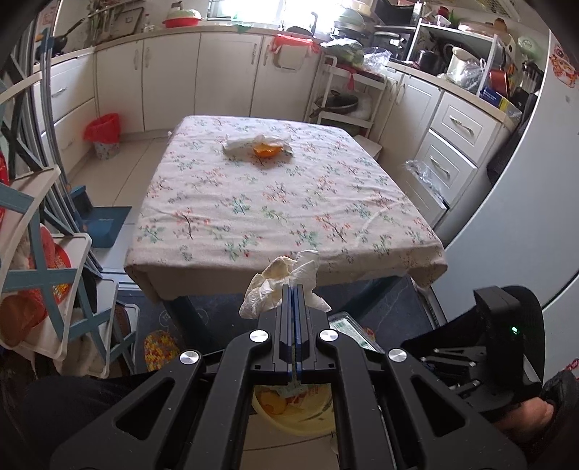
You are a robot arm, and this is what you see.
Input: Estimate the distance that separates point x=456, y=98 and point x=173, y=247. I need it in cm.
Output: 111.0 cm.
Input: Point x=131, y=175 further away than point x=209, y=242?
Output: Yes.
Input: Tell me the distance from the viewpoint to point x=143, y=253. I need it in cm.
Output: 21.8 cm.
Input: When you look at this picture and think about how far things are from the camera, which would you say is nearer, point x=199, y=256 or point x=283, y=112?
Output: Point x=199, y=256.
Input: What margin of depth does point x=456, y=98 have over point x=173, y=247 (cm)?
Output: 37.2 cm.
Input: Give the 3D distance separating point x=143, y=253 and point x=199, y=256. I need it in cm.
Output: 7.0 cm.
